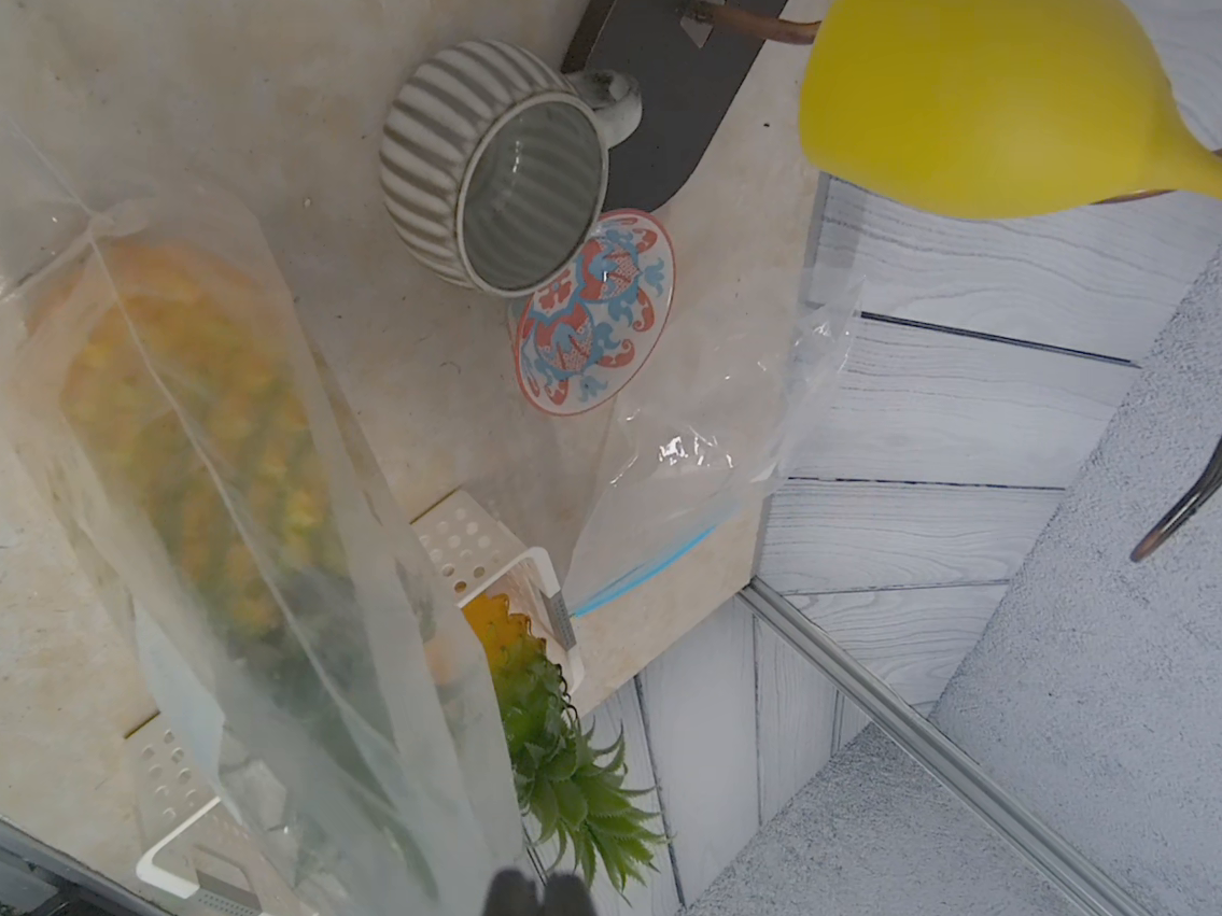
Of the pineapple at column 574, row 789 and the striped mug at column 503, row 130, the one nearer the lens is the striped mug.
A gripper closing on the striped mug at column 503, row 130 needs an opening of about 106 mm.
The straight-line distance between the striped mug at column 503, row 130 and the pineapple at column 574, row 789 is 370 mm.
